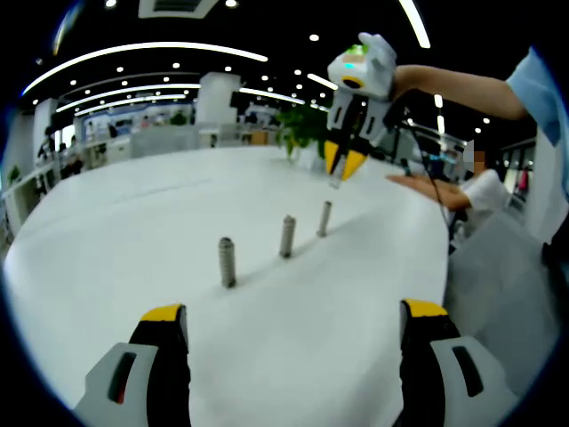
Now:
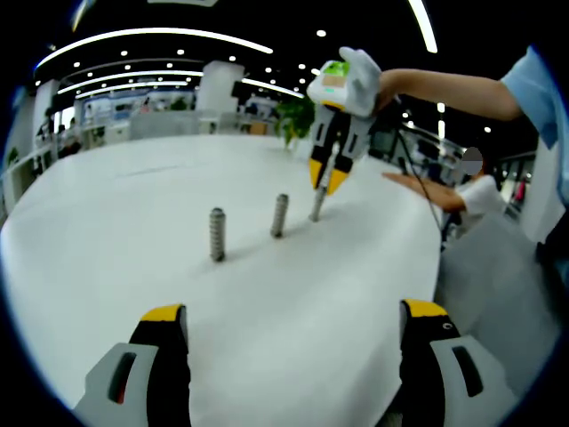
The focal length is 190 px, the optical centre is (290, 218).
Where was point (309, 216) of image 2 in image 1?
[317, 232]
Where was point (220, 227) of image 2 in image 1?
[230, 256]
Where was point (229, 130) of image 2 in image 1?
[230, 141]
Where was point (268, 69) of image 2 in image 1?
[264, 77]
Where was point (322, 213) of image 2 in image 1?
[329, 228]
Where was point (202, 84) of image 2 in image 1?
[200, 96]
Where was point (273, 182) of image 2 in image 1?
[278, 196]
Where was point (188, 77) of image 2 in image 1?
[186, 90]
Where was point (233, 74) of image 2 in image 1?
[230, 84]
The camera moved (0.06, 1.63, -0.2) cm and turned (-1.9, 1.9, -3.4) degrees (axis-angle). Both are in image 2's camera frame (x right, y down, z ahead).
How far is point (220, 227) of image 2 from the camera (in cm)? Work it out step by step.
Same point in image 1: (230, 256)
Lens distortion: small
Corrected for the turn = (230, 256) rotated by (1.9, -1.9, 3.4) degrees = (221, 246)
Disparity in y = 246 - 227 = 19 px
Pixels from centre = 246 - 218 = 28 px
Depth = (focal length * move down - pixels from centre * move ahead) / disparity = (190 * 1.63 - 28 * (-0.2)) / 19 = (309.7 - (-5.6)) / 19 = 315.3 / 19 = 16.6 cm
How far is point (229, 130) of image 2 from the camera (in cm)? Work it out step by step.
Same point in image 1: (230, 141)
Lens distortion: too large to triangulate
Depth ≈ 275.7 cm
